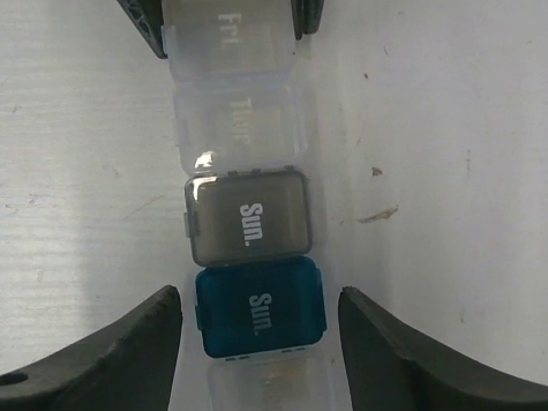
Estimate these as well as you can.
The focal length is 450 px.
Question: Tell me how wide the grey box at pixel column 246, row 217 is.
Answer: 2.7 centimeters

